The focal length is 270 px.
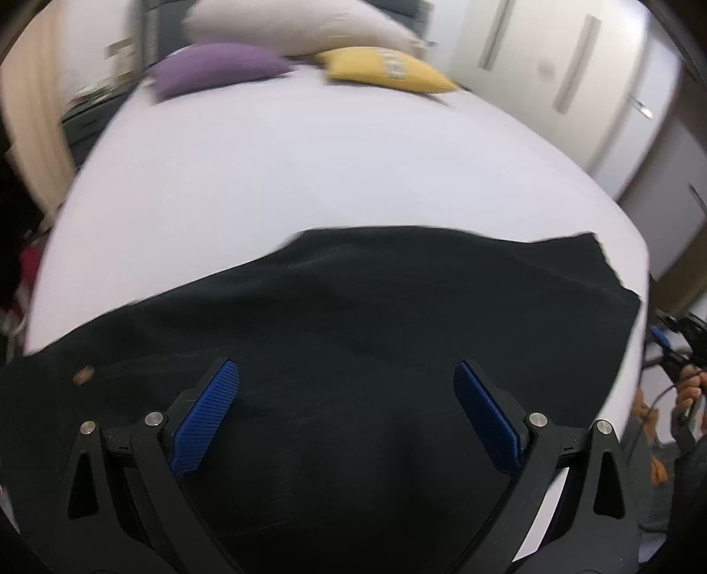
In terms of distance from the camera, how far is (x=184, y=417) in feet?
0.23

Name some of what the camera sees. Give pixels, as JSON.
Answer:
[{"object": "large off-white pillow", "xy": [291, 26]}, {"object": "yellow pillow", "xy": [389, 68]}, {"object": "white bed", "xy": [287, 168]}, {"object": "purple pillow", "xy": [217, 68]}]

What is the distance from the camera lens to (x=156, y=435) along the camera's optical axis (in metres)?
0.06

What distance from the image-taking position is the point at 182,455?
0.06 metres

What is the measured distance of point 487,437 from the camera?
8.0 cm

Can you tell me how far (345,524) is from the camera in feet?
0.32

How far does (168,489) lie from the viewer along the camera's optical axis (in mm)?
37

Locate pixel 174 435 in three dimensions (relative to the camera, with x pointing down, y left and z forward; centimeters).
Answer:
(4.2, 5.1, 5.9)

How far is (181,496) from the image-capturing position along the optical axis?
1.44 inches

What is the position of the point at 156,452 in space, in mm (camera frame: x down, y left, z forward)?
(42, 50, 48)

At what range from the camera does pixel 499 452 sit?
68mm
